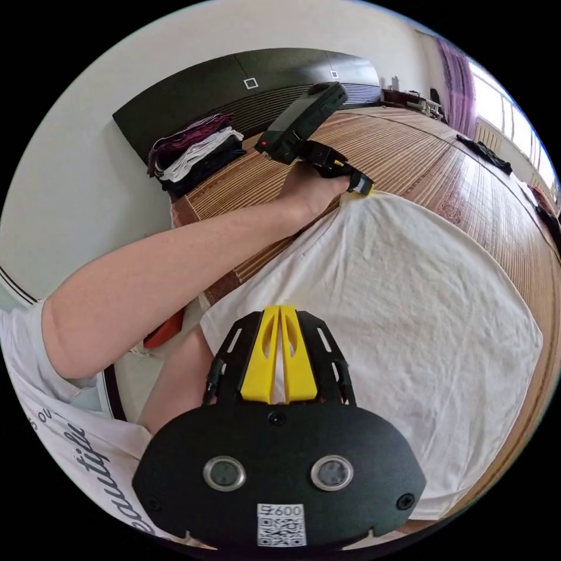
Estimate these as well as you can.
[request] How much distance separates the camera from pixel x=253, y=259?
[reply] 0.306m
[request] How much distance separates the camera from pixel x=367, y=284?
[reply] 0.222m
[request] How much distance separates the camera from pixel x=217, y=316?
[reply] 0.271m
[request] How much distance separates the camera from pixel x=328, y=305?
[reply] 0.226m
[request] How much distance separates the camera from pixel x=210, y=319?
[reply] 0.273m
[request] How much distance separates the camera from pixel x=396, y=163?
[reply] 0.341m
